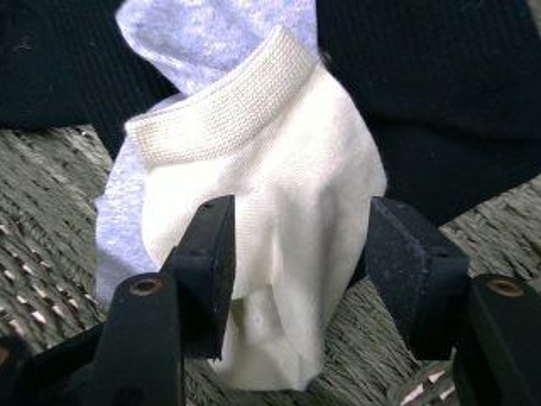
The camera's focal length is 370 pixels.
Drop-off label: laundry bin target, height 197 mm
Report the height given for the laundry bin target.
The height given for the laundry bin target is 197 mm.
What's the camera depth reading for the point at (195,105)? Roughly is fine. Tell me briefly.
Roughly 116 millimeters.
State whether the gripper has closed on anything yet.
The gripper's jaws look open on either side of the cream sock, and they don't appear to have closed on it.
depth of the cream sock seen at (284,203)
Roughly is fine. Tell me briefly.
Estimated at 121 millimeters.
Looking at this photo, what's the depth of the point at (164,276)? Roughly is fine. Answer in a sentence.
It's 74 millimeters away.
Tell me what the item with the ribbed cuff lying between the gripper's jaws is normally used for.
It looks like a sock, which is worn on the foot to keep it warm and comfortable.
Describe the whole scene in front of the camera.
A cream sock lies on top of a light grey-lavender fabric item, with black ribbed fabric behind them. They rest on a woven, wicker-like surface. Two dark gripper jaws reach in from the bottom corners.
Need depth of the grey sock seen at (200,32) from the camera. Roughly is fine. Tell me briefly.
About 127 millimeters.
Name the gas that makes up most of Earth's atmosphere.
Nitrogen
